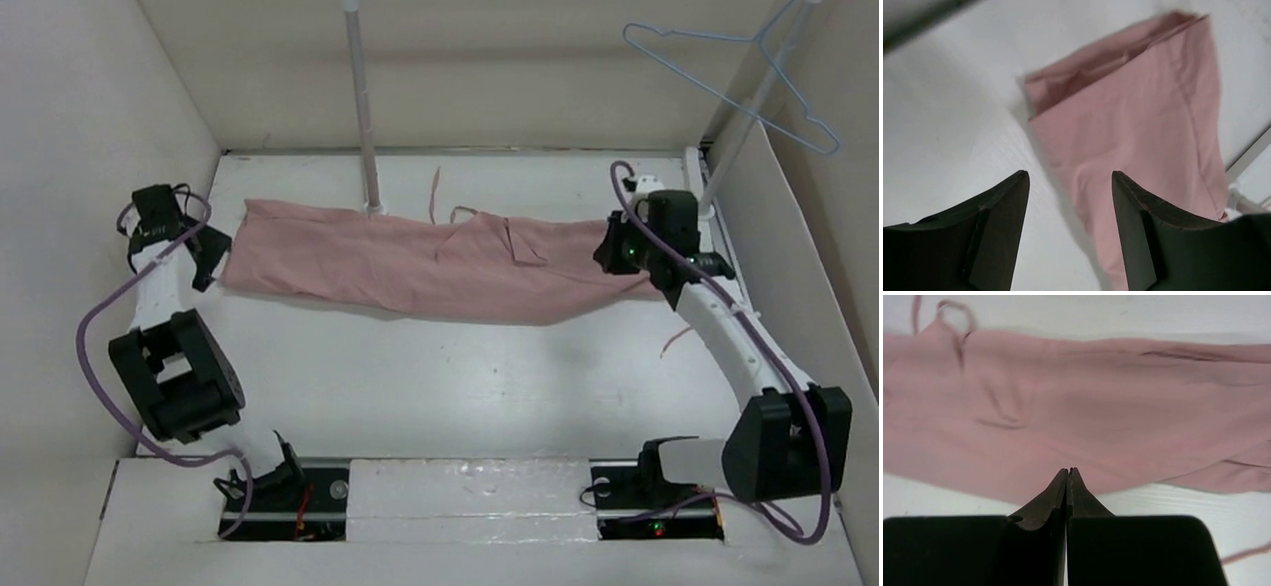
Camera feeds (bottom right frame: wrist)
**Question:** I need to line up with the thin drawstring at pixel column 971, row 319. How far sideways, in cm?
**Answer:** left 15.1

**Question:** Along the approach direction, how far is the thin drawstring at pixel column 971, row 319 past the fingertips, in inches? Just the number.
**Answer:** 11.2

